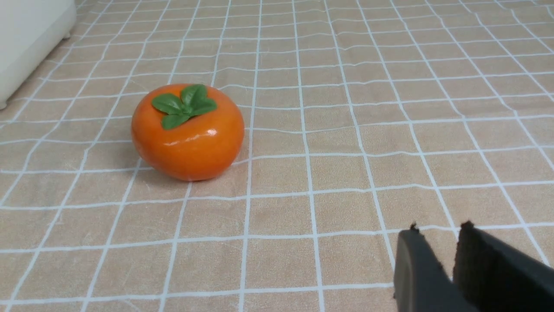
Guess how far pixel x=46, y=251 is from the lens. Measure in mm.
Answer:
280 mm
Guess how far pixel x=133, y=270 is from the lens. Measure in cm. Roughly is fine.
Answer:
26 cm
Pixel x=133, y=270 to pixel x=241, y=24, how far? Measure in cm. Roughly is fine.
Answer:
40 cm
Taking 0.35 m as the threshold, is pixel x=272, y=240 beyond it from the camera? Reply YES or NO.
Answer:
NO
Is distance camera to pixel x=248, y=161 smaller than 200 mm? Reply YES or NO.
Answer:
NO
